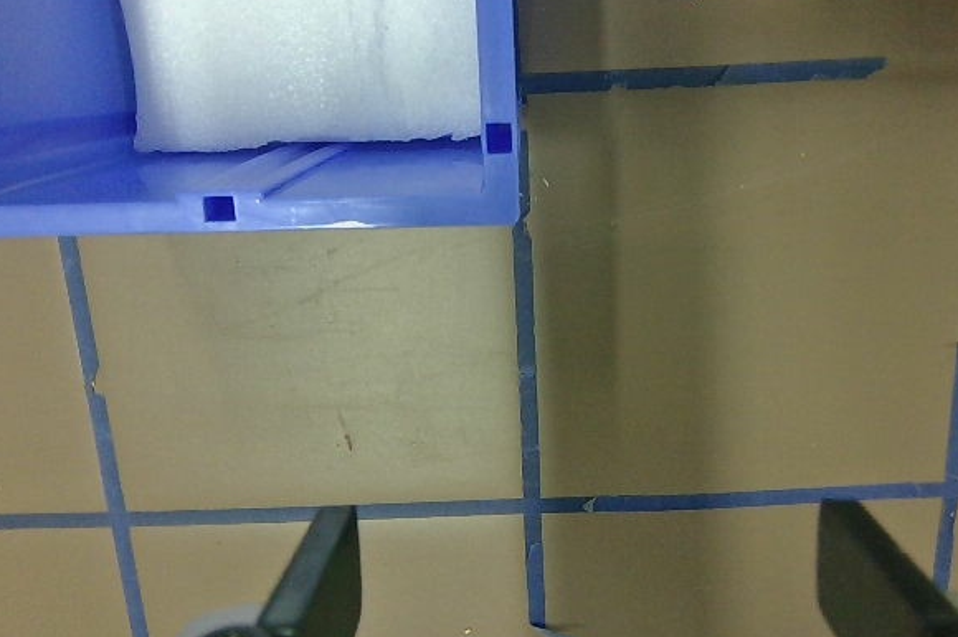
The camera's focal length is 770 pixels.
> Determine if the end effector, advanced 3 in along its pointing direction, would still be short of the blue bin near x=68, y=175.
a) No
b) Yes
b) Yes
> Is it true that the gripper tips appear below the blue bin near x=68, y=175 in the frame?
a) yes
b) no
a) yes
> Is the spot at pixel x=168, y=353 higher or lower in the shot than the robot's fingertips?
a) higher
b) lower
a) higher
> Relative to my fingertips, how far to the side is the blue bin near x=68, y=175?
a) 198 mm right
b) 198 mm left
b) 198 mm left
